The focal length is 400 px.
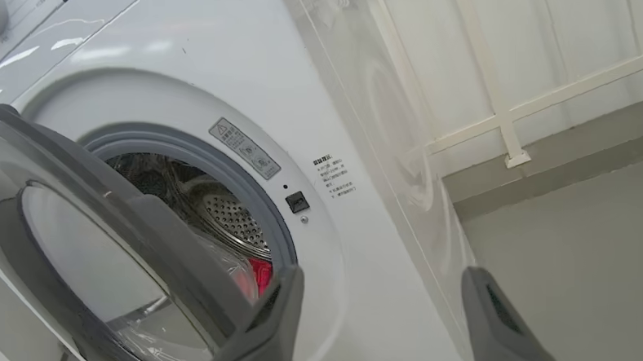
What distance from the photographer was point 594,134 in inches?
46.31

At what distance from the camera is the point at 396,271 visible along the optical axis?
1.488ft

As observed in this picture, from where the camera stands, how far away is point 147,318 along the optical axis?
0.622 metres

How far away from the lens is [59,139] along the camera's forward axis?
32.8 centimetres

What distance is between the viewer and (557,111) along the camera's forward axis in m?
1.287

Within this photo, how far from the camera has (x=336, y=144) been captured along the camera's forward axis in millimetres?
419

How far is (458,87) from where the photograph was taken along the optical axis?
1.311 meters

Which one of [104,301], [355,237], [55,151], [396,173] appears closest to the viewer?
[55,151]

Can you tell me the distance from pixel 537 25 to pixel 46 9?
3.896 ft

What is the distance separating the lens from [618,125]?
115.1 cm

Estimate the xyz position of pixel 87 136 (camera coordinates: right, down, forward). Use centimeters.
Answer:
(-27.8, -5.0, 52.3)

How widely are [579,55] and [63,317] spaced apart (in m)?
1.394

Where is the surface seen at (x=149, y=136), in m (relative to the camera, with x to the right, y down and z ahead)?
(-0.195, -0.047, 0.495)

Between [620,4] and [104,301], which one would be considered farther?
[620,4]

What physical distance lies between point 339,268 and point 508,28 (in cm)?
105.2

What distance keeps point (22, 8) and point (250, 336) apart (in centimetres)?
52.6

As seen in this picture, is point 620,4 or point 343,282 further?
point 620,4
